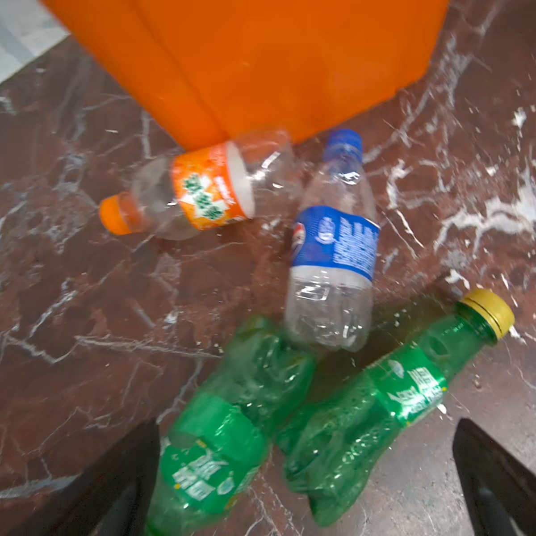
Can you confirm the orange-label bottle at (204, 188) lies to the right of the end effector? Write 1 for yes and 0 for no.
0
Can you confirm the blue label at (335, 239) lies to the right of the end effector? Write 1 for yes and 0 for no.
1
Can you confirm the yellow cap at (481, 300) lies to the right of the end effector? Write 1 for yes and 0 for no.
1
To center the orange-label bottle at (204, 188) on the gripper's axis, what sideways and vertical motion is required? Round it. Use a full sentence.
The alignment correction needed for the orange-label bottle at (204, 188) in gripper coordinates is 7 cm left and 4 cm up.
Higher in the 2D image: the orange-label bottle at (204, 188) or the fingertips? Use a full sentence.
In the 2D image, the orange-label bottle at (204, 188) appears higher than the fingertips.
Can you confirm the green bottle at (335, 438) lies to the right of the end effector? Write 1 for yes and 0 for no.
1
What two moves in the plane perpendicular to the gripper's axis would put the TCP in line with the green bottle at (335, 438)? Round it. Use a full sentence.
To line the gripper up with the green bottle at (335, 438) in its own frame, it should move 2 cm right and 6 cm down.
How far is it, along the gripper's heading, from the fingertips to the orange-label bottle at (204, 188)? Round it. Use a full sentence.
The axial distance from the jaws to the orange-label bottle at (204, 188) is 15 cm.
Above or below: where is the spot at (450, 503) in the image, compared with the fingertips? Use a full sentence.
In the image, the spot at (450, 503) is below the fingertips.
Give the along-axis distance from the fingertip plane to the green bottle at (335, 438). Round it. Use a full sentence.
Moving straight along its axis, the tool tip reaches the level of the green bottle at (335, 438) after 4 cm.
